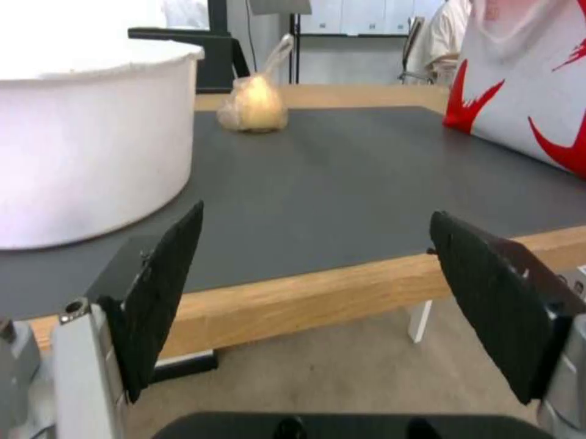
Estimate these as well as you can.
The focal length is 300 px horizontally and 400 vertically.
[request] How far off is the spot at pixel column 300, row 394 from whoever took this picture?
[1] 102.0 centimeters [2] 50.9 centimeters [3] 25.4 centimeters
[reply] 1
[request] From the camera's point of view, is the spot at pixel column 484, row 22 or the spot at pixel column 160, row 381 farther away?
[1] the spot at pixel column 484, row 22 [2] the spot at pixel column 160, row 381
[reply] 2
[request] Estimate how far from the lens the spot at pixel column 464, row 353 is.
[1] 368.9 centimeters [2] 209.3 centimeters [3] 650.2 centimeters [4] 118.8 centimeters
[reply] 4
